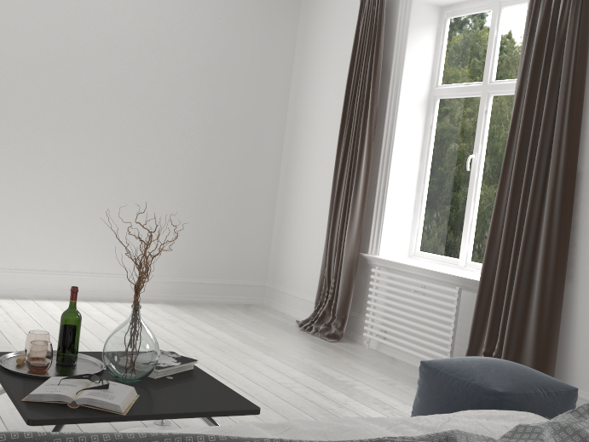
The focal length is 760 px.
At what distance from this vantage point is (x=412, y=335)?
208 inches

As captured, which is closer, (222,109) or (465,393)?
(465,393)

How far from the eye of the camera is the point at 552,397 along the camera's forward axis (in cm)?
334

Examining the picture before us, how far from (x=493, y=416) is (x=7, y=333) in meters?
3.35

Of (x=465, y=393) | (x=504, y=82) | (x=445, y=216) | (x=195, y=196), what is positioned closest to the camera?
(x=465, y=393)

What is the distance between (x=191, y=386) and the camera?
284 cm

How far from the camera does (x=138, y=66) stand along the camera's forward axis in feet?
20.2

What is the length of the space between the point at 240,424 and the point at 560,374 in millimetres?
2899

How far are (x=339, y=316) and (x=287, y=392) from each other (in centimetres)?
169

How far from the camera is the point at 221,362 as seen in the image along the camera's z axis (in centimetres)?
458

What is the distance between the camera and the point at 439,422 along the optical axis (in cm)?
207

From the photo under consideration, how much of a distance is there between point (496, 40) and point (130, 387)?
12.5 ft

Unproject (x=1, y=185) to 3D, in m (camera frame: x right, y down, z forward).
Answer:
(-2.25, -0.27, 5.69)

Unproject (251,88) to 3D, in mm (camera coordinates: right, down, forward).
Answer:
(-382, -1188, 6737)

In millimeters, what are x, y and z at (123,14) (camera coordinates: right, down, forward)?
(-1389, -1679, 6058)

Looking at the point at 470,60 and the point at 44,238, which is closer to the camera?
the point at 470,60

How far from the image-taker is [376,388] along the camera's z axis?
4443 millimetres

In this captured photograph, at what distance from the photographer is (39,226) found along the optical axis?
5.88 metres

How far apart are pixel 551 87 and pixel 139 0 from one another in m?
3.43

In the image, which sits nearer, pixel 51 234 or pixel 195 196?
pixel 51 234

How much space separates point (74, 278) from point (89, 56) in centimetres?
179

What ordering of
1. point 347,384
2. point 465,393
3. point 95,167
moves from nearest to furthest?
1. point 465,393
2. point 347,384
3. point 95,167

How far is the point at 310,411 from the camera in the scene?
3805 millimetres
